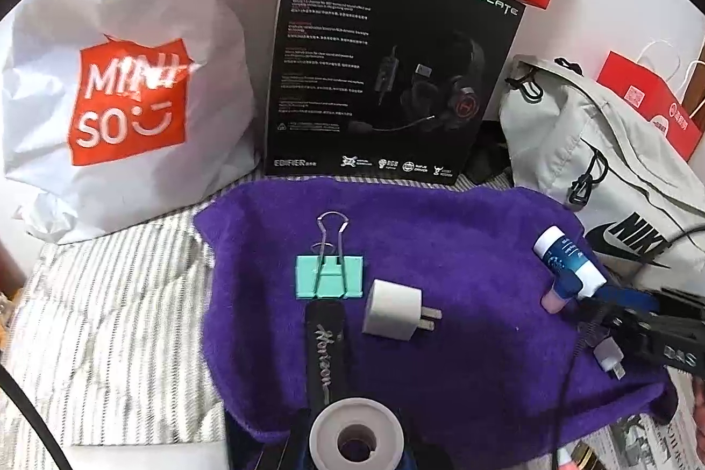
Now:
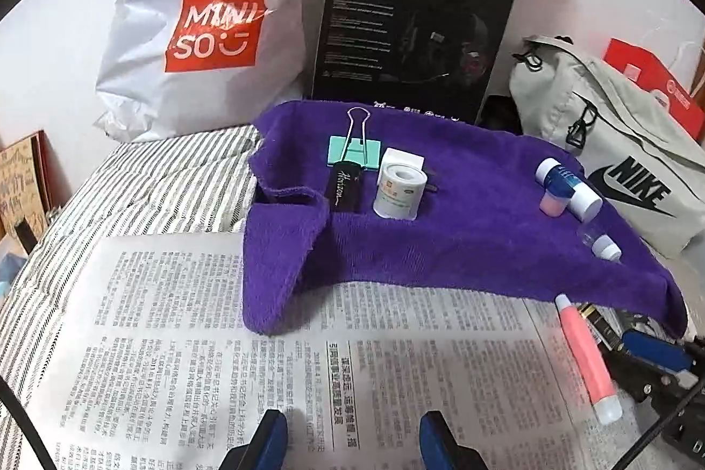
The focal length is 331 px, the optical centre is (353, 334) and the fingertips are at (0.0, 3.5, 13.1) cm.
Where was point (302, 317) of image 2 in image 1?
out of view
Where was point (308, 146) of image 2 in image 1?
[272, 262]
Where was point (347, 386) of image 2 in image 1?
out of view
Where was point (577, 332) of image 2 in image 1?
out of view
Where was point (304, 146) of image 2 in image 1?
[268, 268]
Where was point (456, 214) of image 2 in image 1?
[457, 352]
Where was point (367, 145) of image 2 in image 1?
[345, 264]
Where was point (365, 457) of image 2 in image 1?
out of view
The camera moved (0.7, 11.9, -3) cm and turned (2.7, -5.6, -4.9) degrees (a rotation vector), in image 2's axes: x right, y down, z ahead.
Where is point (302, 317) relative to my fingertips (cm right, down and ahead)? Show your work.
Same point in image 1: out of view, so can't triangulate
Depth ≈ 15.8 cm
Right of the camera = (x - centre x) × depth / focal length = (302 - 353) × 15.8 / 331 = -2.4 cm
Down from the camera = (y - centre y) × depth / focal length = (317 - 334) × 15.8 / 331 = -0.8 cm
Offset = (right, down, depth) - fingertips = (-2.4, -0.8, 15.8) - (0.0, 3.5, 13.1) = (-2.4, -4.3, 2.7) cm
Between the fingers? no
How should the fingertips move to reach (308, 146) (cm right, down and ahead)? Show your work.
Same point in image 1: (272, 262)
Lens distortion: too large to triangulate
Depth ≈ 24.7 cm
Right of the camera ≈ -3.8 cm
Down from the camera ≈ -16.1 cm
Offset = (right, down, depth) - fingertips = (-3.8, -16.1, 24.7) - (0.0, 3.5, 13.1) = (-3.8, -19.6, 11.6) cm
Between the fingers? no
